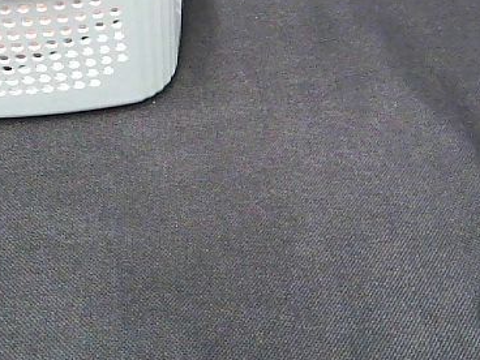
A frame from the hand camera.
<question>Could you work out how far sideways the hand has to go to line up with the white basket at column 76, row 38? In m, please.</question>
<answer>0.091 meters left</answer>
<question>How deep is the white basket relative to the fingertips, in the gripper's pointing direction? In m, please.</question>
<answer>0.281 meters</answer>
